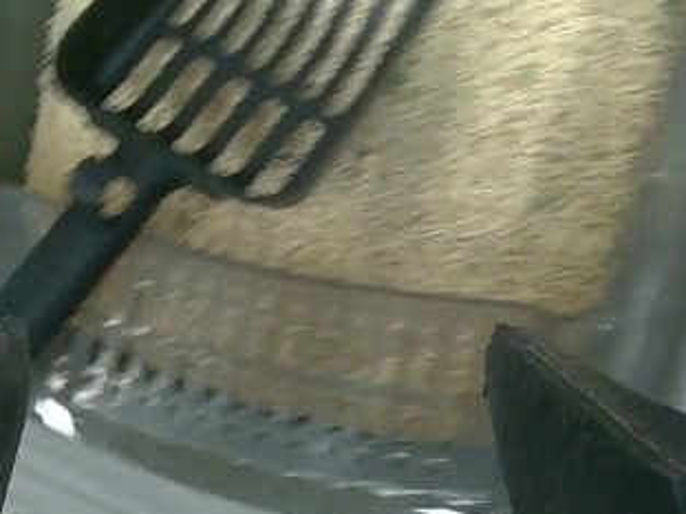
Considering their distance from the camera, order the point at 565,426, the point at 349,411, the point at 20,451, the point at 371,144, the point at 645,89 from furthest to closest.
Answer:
1. the point at 20,451
2. the point at 371,144
3. the point at 645,89
4. the point at 349,411
5. the point at 565,426

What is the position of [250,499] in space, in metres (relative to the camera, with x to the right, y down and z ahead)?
(-0.029, 0.074, 0.265)

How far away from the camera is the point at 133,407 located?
0.870 feet

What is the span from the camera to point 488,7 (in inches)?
11.75

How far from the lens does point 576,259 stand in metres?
0.30

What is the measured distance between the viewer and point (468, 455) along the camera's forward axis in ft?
0.80

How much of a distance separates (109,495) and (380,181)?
169mm

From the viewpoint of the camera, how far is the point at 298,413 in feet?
0.84

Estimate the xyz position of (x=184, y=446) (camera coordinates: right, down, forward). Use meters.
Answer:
(-0.049, 0.058, 0.262)

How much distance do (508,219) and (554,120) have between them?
0.124ft

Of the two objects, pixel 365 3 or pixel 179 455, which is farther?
pixel 365 3

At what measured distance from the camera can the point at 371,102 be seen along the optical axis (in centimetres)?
31.6

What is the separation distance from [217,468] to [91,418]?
44 millimetres

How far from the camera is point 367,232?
1.036 ft

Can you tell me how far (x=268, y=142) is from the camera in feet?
0.98

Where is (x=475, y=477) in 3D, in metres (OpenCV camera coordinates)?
(0.036, 0.060, 0.241)

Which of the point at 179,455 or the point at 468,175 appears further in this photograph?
the point at 468,175

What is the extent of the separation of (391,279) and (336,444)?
77mm

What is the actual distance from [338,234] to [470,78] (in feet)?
0.24

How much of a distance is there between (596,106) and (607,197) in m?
0.03

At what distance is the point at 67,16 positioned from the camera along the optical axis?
32.9 cm

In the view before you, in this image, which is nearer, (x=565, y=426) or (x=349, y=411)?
(x=565, y=426)

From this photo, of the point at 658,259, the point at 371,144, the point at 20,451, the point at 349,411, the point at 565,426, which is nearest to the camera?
the point at 565,426
